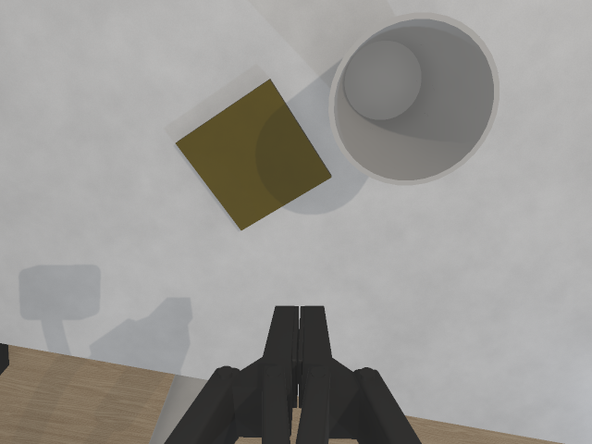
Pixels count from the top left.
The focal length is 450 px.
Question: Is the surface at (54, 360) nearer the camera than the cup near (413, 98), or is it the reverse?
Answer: The cup near (413, 98) is the nearer one.

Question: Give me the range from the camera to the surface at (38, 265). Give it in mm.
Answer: Approximately 421 millimeters.

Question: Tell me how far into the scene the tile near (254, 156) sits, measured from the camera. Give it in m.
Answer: About 0.366 meters from the camera.

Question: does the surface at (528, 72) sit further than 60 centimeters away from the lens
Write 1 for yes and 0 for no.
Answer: 0

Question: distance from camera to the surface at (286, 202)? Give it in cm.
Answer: Approximately 38.1 centimeters.

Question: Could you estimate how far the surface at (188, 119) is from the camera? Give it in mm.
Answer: That's 363 millimeters.

